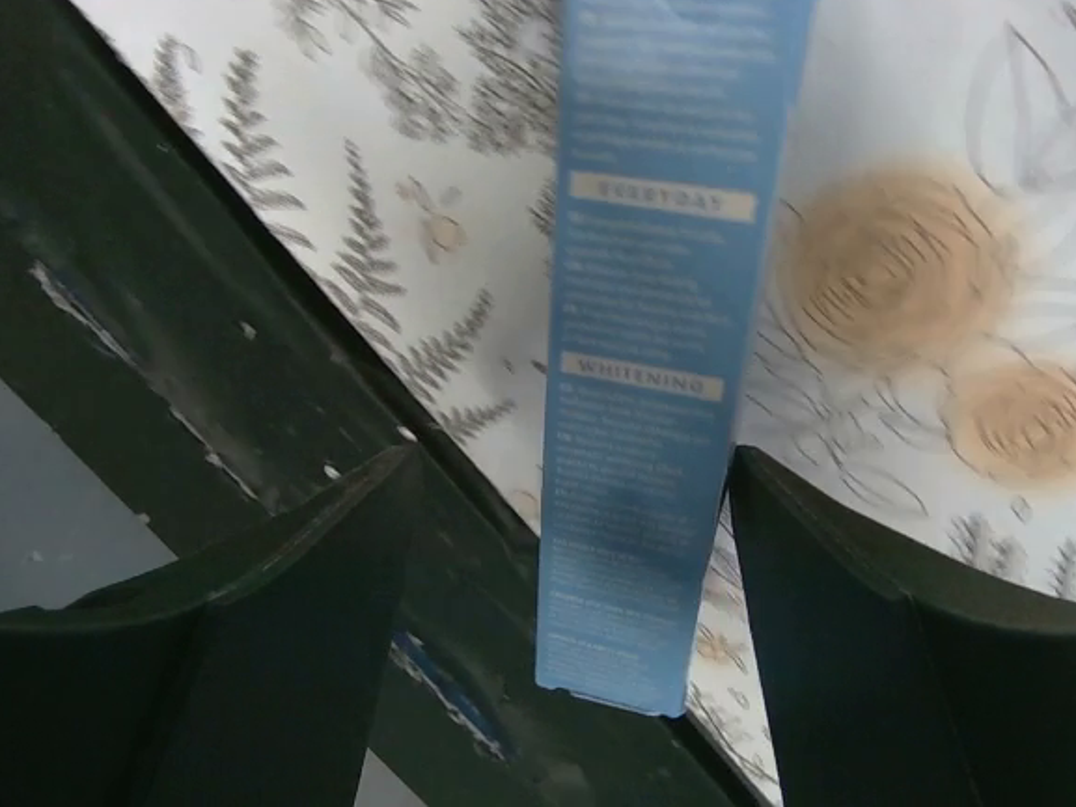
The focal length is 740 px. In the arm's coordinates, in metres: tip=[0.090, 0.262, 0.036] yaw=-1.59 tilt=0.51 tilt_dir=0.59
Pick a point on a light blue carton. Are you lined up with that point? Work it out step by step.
Light blue carton: at (687, 4)
Spot straight below the gripper: (572, 461)
Gap right in the picture ~ 0.019 m
Gap up in the picture ~ 0.083 m
Picture right, in the arm's axes = (cos(yaw), sin(yaw)) = (cos(-1.59), sin(-1.59)) = (-0.019, -1.000)
Picture up, in the arm's axes = (-sin(yaw), cos(yaw)) = (1.000, -0.019)
Move = gap right * picture right + gap up * picture up = 0.019 * (-0.019, -1.000) + 0.083 * (1.000, -0.019) = (0.083, -0.021) m
Target = tip + move = (0.090, 0.262) + (0.083, -0.021) = (0.173, 0.241) m
Distance to move = sqrt(0.083**2 + (-0.021)**2) = 0.086 m
Lined up (within 0.02 m)? 0.086 >= 0.02, so no
